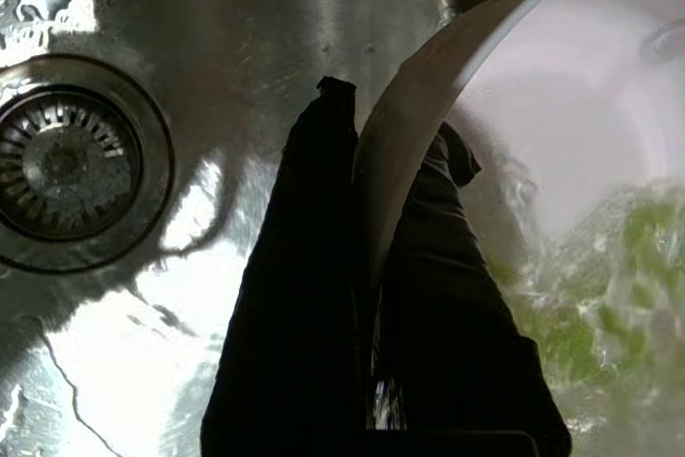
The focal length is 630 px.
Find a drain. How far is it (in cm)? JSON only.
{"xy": [57, 144], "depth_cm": 33.0}
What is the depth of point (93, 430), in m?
0.339
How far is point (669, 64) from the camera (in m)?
0.164
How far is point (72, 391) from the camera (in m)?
0.333
